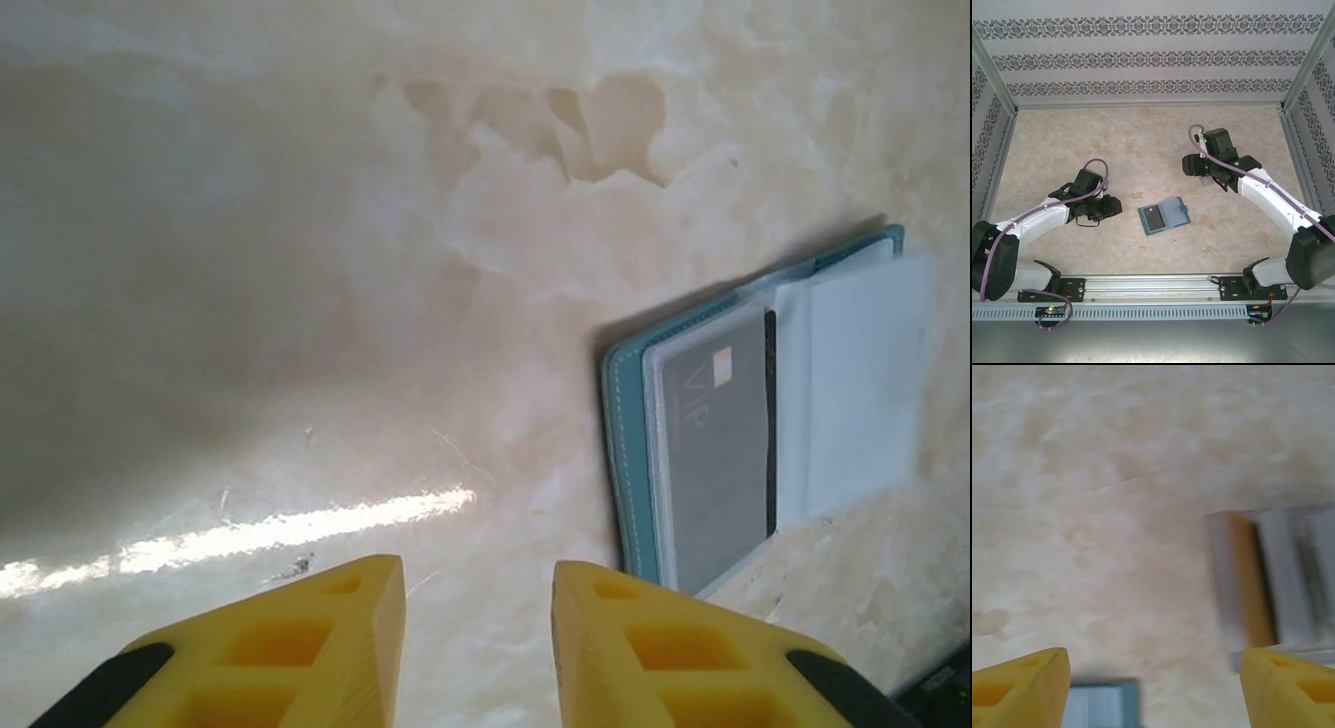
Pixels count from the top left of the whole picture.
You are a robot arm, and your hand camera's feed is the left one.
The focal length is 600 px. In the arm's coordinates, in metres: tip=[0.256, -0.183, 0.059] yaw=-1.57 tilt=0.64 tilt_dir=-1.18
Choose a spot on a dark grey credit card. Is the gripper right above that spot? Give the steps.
Dark grey credit card: pixel (713, 455)
Going straight down, the gripper lands at: (359, 486)
Gap right in the image ≈ 0.110 m
Gap up in the image ≈ -0.013 m (as if seen from straight overhead; perspective puts the point's pixel above the landing spot)
Image right, in the arm's axes = (cos(yaw), sin(yaw)) = (cos(-1.57), sin(-1.57)) = (0.001, -1.000)
Image up, in the arm's axes = (-sin(yaw), cos(yaw)) = (1.000, 0.001)
Move = gap right · image right + gap up · image up = 0.110 · (0.001, -1.000) + (-0.013) · (1.000, 0.001) = (-0.013, -0.110) m
Goal = tip + move = (0.256, -0.183) + (-0.013, -0.110) = (0.243, -0.293) m
Distance to move = √((-0.013)² + (-0.110)²) = 0.111 m
Lined up (within 0.02 m)? 0.111 ≥ 0.02, so no
